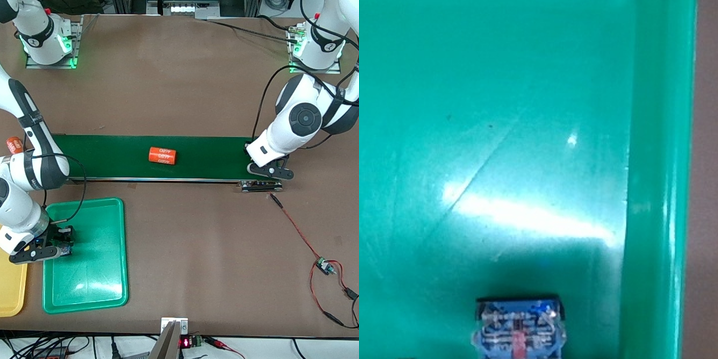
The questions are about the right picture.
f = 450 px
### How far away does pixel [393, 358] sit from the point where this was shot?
7.8in.

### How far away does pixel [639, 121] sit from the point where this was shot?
8.0in.

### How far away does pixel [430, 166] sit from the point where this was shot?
8.2in.

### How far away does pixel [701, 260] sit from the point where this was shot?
7.8in.

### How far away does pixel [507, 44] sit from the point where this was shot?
8.5in.

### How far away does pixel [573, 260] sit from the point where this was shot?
7.9in.

